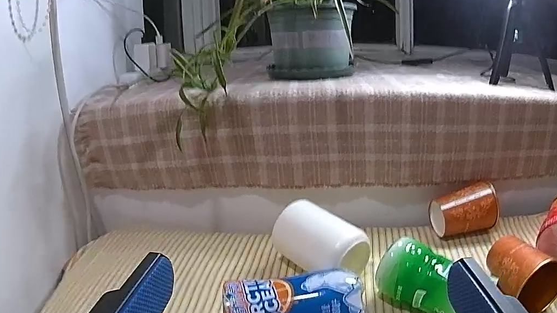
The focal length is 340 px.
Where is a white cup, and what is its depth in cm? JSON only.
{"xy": [320, 244], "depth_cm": 33.8}
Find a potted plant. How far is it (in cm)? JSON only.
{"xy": [312, 38], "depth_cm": 47.2}
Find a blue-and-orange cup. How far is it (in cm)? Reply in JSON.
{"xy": [295, 310], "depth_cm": 26.1}
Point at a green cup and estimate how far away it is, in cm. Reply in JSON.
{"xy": [415, 282], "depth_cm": 29.0}
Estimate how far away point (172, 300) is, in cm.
33.4
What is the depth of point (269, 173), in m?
0.45
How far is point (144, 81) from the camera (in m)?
0.56
